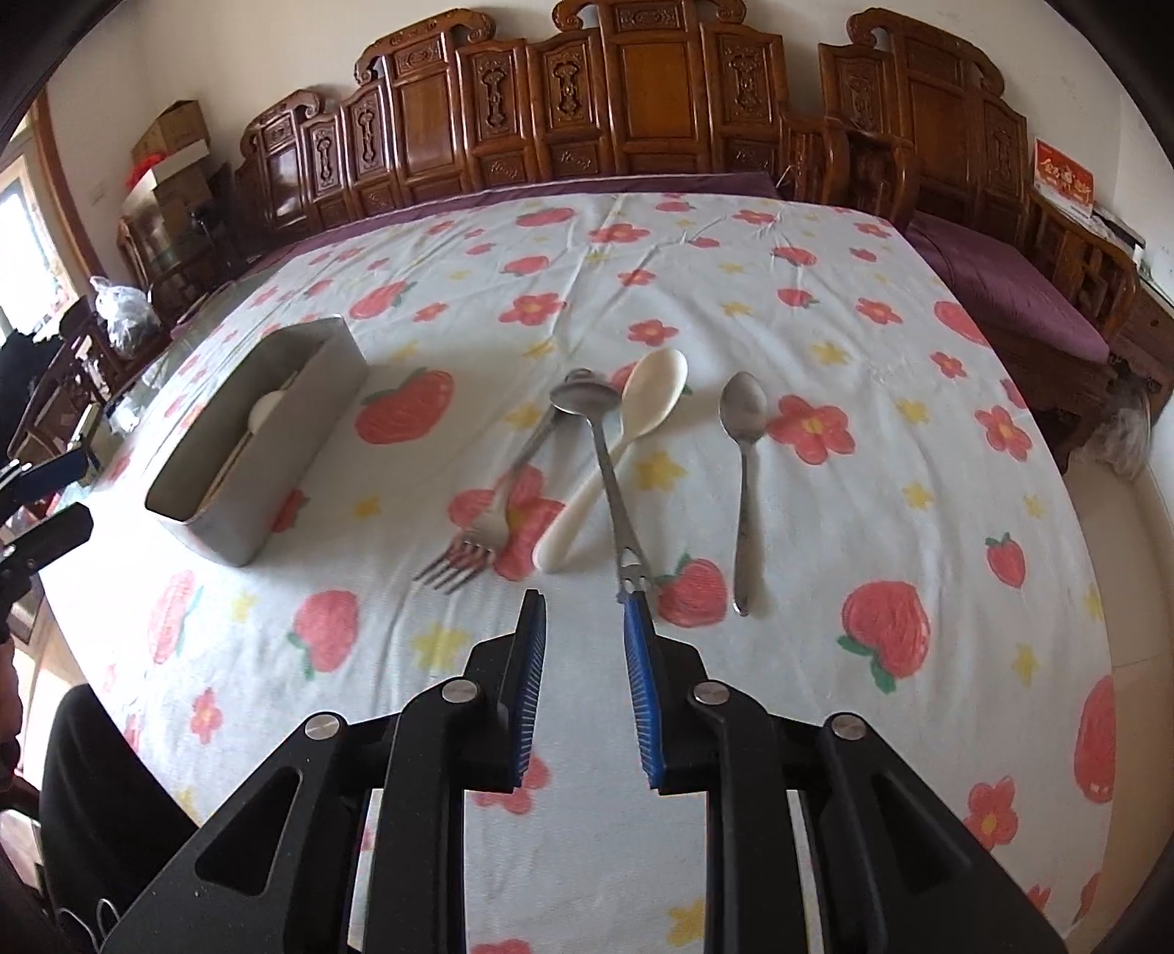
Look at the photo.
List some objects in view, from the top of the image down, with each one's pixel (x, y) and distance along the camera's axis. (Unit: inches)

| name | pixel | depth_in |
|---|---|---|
| white plastic spoon | [657, 382] | 10.2 |
| metal spoon | [592, 401] | 10.2 |
| metal spoon | [743, 402] | 9.6 |
| white plastic spoon | [261, 409] | 11.9 |
| cardboard box | [230, 528] | 8.5 |
| metal fork | [475, 548] | 8.8 |

